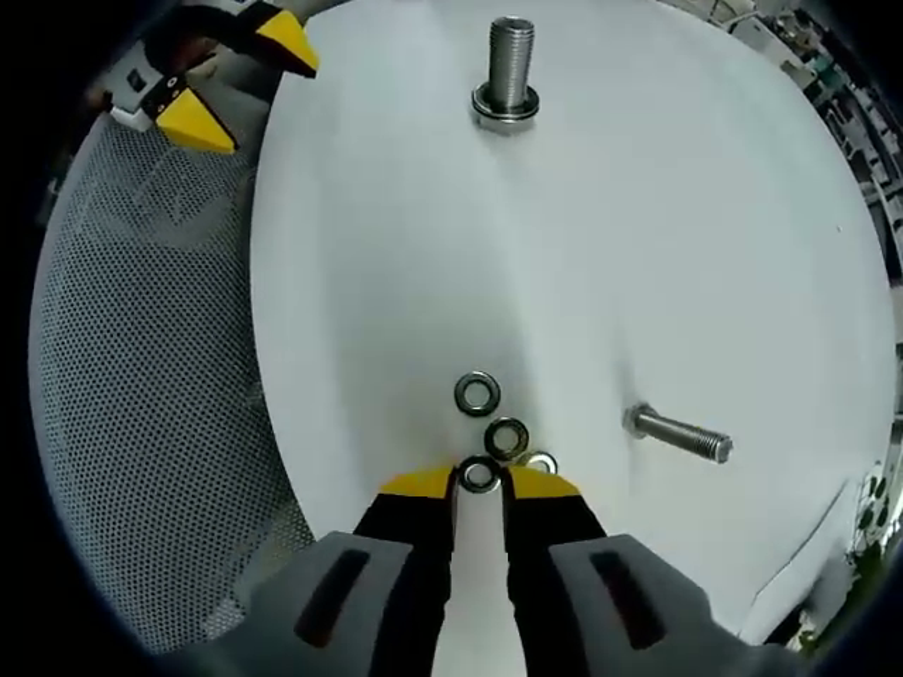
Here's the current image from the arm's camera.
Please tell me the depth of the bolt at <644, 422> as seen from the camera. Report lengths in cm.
11.0 centimetres
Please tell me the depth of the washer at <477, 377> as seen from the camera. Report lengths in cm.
12.5 centimetres
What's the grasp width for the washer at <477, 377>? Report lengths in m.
0.019 metres
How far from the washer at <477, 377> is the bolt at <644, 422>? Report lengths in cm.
7.7 centimetres
